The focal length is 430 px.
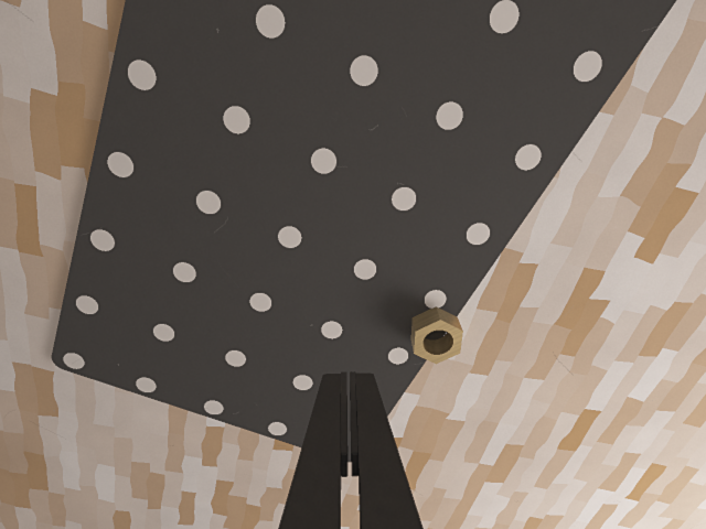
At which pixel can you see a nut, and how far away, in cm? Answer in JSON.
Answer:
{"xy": [441, 344], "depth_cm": 24.3}

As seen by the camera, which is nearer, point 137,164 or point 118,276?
point 137,164

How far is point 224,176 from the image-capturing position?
0.206 metres

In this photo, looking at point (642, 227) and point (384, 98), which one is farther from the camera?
point (642, 227)

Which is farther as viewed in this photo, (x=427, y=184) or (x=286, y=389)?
(x=286, y=389)

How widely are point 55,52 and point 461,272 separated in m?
0.214

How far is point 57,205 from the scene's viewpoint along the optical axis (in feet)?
0.703

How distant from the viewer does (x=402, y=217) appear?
0.705ft

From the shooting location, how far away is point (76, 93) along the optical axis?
191 mm

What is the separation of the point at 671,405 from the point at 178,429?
1.051ft

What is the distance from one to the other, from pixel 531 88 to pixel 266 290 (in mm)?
162

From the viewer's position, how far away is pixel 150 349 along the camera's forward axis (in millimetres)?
251

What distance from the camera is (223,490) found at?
310 millimetres

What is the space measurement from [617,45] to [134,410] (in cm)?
32.8

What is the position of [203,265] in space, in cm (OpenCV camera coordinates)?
(-7.9, 0.0, 22.7)

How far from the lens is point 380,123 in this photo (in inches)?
7.68

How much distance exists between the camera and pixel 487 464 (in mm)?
298

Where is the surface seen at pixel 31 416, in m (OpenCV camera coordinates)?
(-0.209, 0.098, 0.277)
